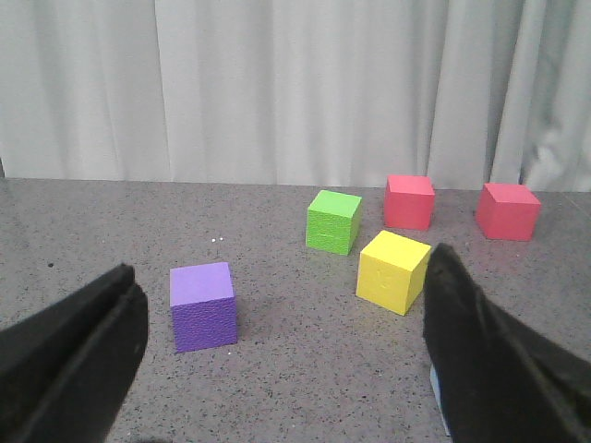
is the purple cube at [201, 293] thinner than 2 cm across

no

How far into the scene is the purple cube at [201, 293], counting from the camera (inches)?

approximately 17.3 in

